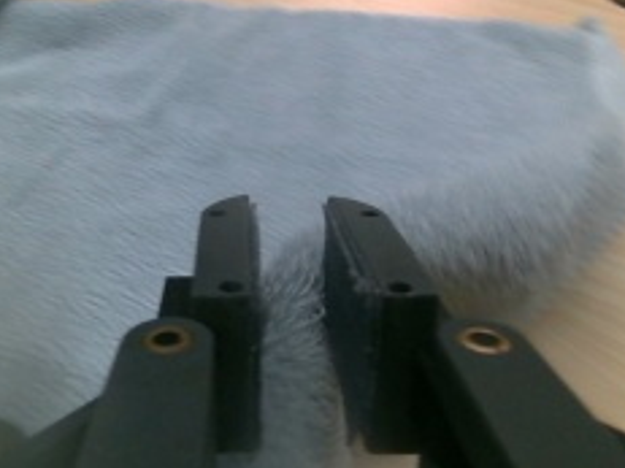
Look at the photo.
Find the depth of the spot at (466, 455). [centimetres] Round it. 6
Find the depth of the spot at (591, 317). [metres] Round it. 0.21
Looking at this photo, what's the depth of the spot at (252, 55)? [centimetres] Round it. 29
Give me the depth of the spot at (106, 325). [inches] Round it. 8
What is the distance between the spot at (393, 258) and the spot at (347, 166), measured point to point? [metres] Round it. 0.15
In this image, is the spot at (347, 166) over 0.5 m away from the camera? no
